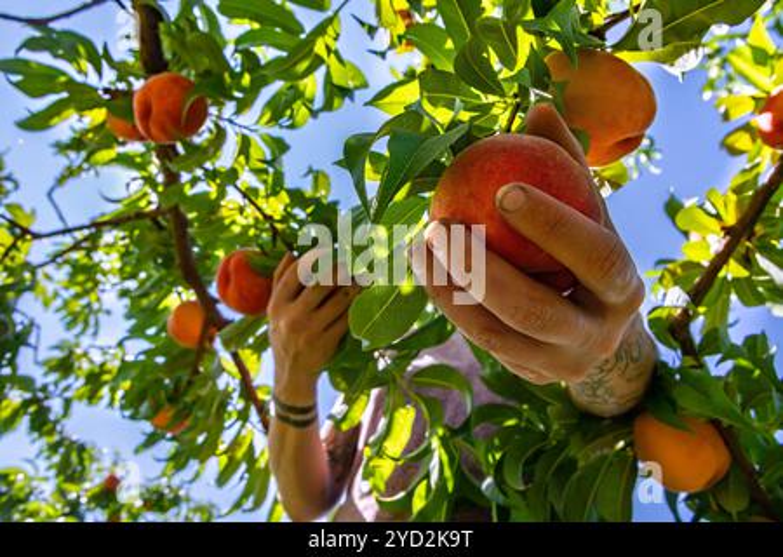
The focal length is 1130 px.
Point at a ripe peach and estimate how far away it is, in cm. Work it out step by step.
Pixel: (505, 169)
Endpoints: (449, 166), (599, 220)
Span in the image = sqrt((599 - 449)^2 + (220 - 166)^2) = 159 px
Physical span ≈ 7.8 cm
Depth = focal length * physical span / span in the image = 1130 * 7.8 / 159 = 55.4 cm
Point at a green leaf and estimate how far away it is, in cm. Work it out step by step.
Pixel: (411, 161)
Endpoints: (373, 213), (467, 124)
Span in the image = sqrt((467 - 373)^2 + (213 - 124)^2) = 129 px
Physical span ≈ 6.1 cm
Depth = focal length * physical span / span in the image = 1130 * 6.1 / 129 = 53.4 cm
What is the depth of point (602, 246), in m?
0.530
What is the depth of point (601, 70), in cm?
63.5
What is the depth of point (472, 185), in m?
0.553
